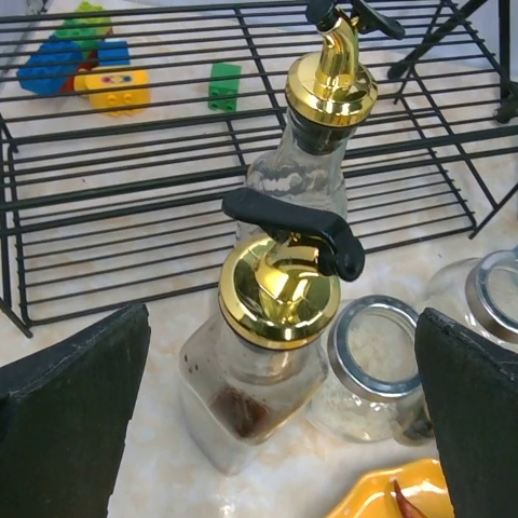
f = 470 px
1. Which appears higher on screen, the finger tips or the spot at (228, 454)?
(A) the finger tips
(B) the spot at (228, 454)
(A)
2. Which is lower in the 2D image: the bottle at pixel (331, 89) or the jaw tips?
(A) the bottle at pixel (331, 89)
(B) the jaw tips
(B)
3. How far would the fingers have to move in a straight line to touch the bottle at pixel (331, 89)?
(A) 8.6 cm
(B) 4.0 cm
(A)
